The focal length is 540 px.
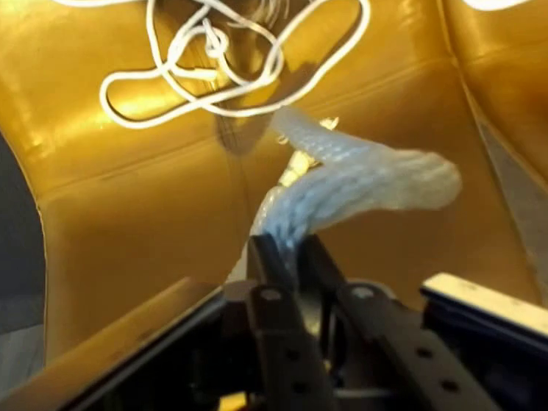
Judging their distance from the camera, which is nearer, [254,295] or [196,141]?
[254,295]

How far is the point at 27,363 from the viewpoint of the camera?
150.9 cm

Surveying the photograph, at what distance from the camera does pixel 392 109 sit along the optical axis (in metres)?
0.497

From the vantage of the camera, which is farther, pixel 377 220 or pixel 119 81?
pixel 119 81

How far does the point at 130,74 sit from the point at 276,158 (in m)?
0.160

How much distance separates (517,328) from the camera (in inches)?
4.69

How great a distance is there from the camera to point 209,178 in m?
0.527

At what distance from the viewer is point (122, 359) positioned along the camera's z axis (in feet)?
0.321

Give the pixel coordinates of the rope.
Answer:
(351,187)

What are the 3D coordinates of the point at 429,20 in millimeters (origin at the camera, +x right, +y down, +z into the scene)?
(132, -160, 496)

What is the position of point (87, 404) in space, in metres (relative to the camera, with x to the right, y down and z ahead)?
(-0.031, 0.033, 0.086)

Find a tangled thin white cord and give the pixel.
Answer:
(365, 14)

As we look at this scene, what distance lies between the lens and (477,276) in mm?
376

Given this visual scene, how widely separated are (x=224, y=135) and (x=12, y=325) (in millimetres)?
1413

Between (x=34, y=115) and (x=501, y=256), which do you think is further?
(x=34, y=115)

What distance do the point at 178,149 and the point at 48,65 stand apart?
0.482 feet

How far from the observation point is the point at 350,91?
0.516 meters

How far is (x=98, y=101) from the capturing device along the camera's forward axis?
1.679 feet

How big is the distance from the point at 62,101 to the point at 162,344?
459mm
